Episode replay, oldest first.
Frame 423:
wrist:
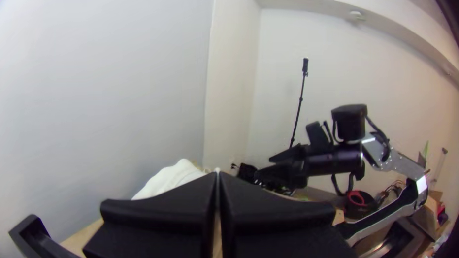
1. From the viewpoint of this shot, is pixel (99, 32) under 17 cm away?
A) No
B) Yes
A) No
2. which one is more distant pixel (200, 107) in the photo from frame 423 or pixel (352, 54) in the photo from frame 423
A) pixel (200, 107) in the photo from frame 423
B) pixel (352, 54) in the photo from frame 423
B) pixel (352, 54) in the photo from frame 423
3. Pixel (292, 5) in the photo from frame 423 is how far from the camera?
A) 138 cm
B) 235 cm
A) 138 cm
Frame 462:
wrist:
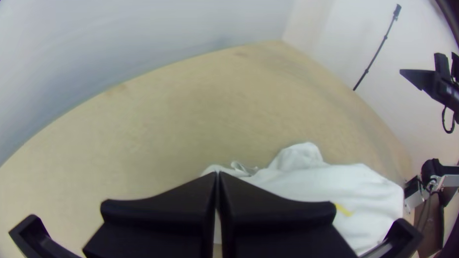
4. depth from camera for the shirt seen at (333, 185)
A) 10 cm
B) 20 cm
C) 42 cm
B) 20 cm
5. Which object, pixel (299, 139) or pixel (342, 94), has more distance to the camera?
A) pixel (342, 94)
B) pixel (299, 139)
A) pixel (342, 94)
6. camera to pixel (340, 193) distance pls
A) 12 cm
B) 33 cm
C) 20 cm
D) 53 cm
C) 20 cm
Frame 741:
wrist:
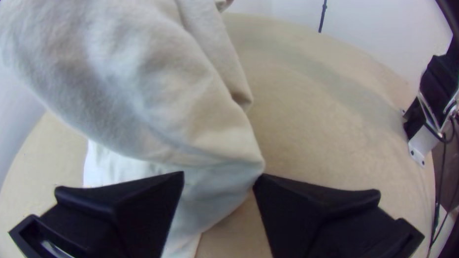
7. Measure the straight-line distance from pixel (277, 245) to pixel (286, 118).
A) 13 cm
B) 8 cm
A) 13 cm
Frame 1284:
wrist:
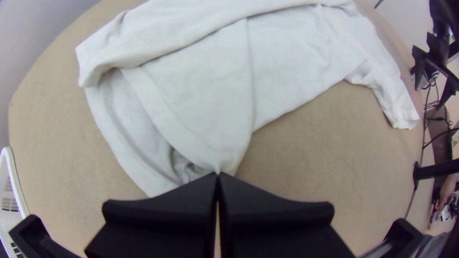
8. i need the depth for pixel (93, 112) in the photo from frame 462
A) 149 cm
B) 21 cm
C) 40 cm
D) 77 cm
B) 21 cm
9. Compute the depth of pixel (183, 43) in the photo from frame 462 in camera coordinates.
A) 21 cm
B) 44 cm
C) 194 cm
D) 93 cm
B) 44 cm
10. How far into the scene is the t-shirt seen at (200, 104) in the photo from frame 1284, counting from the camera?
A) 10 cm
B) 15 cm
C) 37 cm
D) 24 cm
B) 15 cm
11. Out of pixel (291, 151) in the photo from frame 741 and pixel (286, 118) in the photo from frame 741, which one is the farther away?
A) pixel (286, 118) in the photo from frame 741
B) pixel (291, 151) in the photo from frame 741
A) pixel (286, 118) in the photo from frame 741
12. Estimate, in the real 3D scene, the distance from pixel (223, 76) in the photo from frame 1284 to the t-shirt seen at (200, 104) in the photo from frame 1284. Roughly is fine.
4 cm
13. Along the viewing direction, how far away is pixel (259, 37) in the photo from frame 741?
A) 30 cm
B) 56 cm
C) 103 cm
A) 30 cm
